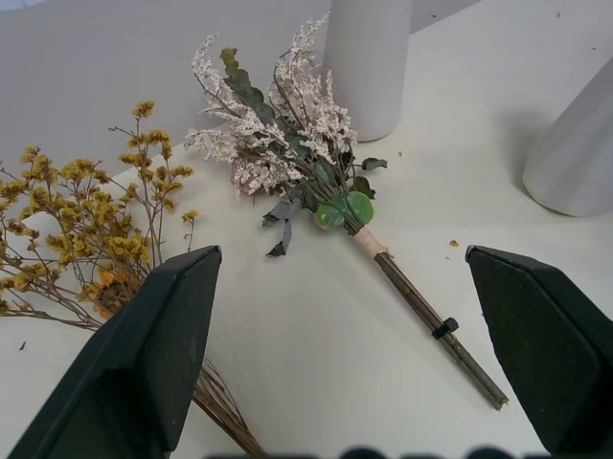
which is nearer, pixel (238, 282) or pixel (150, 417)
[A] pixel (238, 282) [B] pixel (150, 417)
B
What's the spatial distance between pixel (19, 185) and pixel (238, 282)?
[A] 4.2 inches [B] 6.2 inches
B
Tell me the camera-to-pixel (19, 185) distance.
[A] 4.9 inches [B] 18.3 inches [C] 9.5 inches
C
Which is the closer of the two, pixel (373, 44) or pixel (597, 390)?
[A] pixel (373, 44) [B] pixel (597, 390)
B
